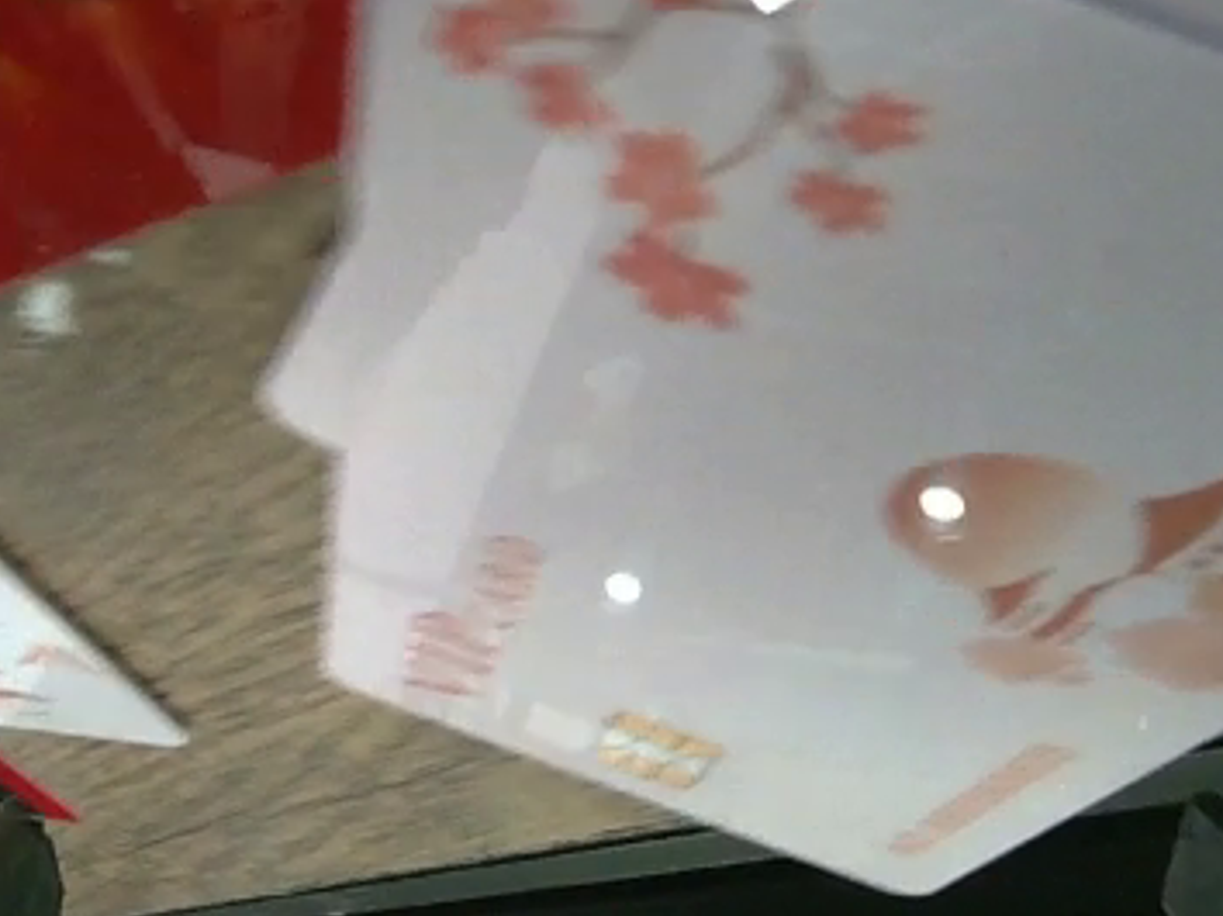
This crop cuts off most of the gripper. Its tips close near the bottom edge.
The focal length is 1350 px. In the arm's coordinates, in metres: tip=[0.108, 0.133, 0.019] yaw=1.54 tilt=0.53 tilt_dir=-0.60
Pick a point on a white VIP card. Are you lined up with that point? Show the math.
White VIP card: at (931, 388)
Where the gripper would land: (661, 731)
Error right in the picture ≈ 0.012 m
Error up in the picture ≈ 0.046 m
Picture right, in the arm's axes = (cos(yaw), sin(yaw)) = (cos(1.54), sin(1.54)) = (0.031, 1.000)
Picture up, in the arm's axes = (-sin(yaw), cos(yaw)) = (-1.000, 0.031)
Move = error right × picture right + error up × picture up = 0.012 × (0.031, 1.000) + 0.046 × (-1.000, 0.031) = (-0.046, 0.013) m
New position = tip + move = (0.108, 0.133) + (-0.046, 0.013) = (0.062, 0.146) m
Distance to move = √((-0.046)² + 0.013²) = 0.048 m
Lined up (within 0.02 m)? 0.048 ≥ 0.02, so no
